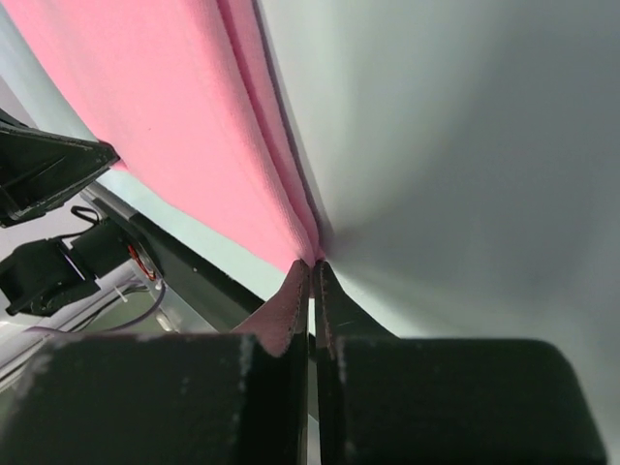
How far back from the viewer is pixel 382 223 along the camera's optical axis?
13.1 centimetres

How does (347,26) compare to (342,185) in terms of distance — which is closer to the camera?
(347,26)

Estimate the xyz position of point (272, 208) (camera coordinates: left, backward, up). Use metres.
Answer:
(0.015, -0.175, 0.008)

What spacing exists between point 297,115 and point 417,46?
0.054 m

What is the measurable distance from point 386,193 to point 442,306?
0.049 meters

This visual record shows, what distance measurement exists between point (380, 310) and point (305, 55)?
112mm

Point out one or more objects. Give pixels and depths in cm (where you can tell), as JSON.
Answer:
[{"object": "black rail", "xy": [195, 266]}, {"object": "pink cloth t-shirt", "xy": [146, 116], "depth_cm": 23.4}]

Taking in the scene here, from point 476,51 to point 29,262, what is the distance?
1.752ft

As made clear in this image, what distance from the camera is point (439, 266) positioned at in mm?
123

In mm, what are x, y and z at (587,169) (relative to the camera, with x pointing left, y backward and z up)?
(-60, -74, 11)

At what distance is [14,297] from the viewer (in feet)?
1.427

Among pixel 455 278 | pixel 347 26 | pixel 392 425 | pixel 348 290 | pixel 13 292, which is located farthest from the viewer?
pixel 13 292

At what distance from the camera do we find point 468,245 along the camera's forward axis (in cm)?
10.9

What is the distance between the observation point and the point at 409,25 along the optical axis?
0.083 meters

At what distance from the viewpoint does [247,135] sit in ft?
0.520

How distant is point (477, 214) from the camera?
10.0 centimetres

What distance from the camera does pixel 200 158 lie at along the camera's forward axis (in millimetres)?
210

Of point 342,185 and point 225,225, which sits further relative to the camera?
point 225,225
